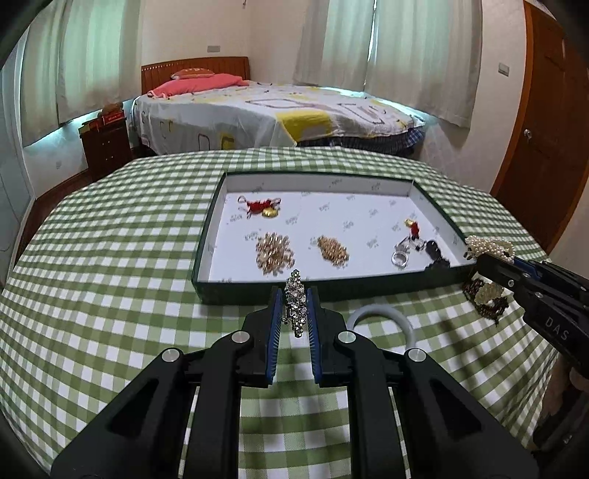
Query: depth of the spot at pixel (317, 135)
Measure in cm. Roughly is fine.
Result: Looks like 65 centimeters.
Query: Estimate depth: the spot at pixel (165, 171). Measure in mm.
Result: The spot at pixel (165, 171) sits about 393 millimeters away.
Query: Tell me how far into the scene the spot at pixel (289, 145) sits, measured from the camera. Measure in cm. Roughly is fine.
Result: About 57 centimeters from the camera.
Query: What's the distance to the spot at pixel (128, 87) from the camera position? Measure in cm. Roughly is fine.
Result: About 134 centimeters.
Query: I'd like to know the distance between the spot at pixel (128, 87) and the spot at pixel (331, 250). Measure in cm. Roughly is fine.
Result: 241 centimeters
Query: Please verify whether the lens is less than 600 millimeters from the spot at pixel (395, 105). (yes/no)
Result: No
